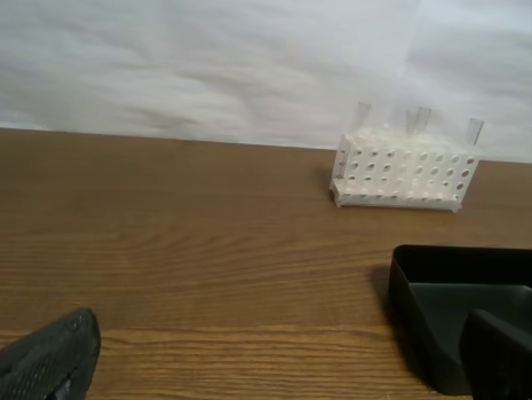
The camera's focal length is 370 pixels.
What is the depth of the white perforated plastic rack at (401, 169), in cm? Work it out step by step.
True size ≈ 18.3 cm
Edges: (337, 154), (479, 162)
Apparent size = sqrt((479 - 337)^2 + (162 - 154)^2) = 142 px
Depth = focal length * true size / apparent size = 370 * 18.3 / 142 = 47.7 cm
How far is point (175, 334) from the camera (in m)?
0.294
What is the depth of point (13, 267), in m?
0.334
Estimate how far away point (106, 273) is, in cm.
34.2
